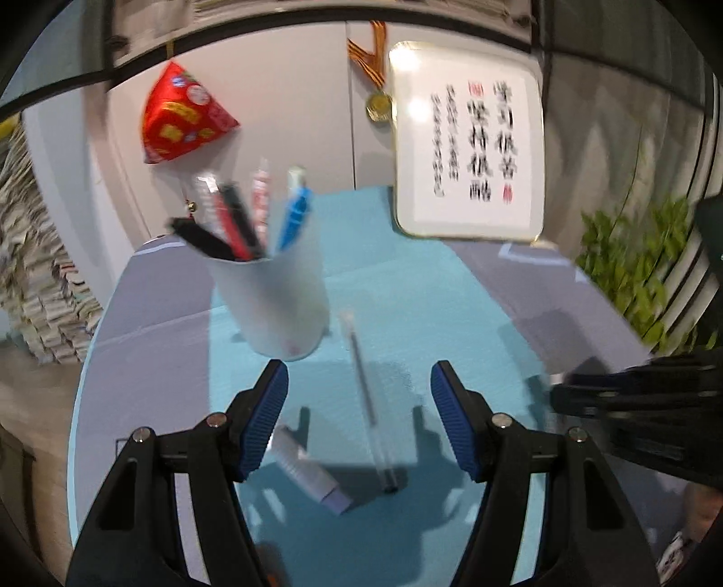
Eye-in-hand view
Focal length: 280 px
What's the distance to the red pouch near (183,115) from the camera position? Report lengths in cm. It's roughly 30 cm from the lens.
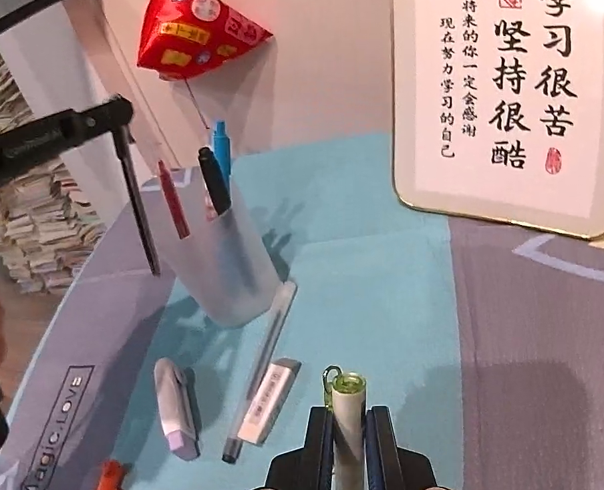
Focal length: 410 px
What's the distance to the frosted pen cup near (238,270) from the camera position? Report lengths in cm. It's roughly 30 cm from the lens.
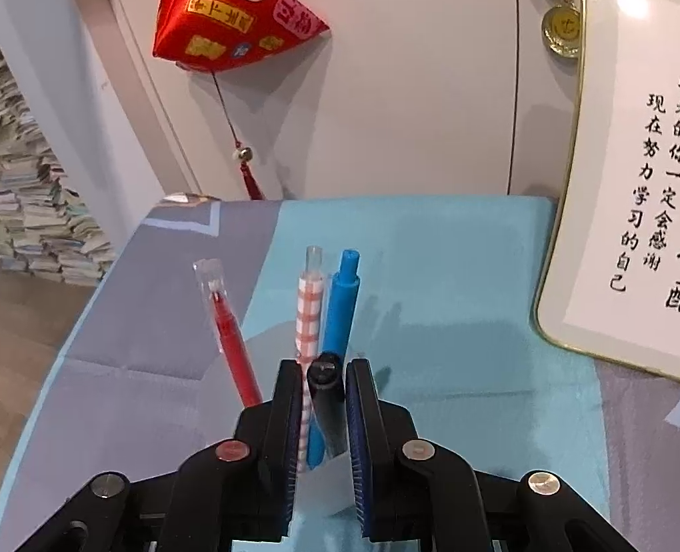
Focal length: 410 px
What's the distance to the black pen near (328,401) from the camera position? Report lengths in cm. It's roughly 12 cm from the lens.
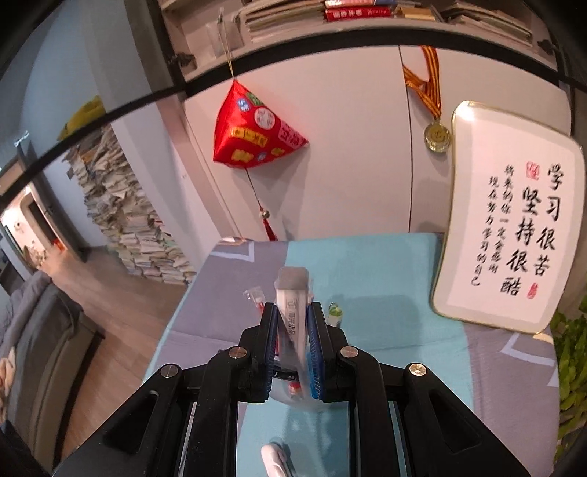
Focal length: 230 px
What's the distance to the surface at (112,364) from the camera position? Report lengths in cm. It's roughly 87 cm from the lens.
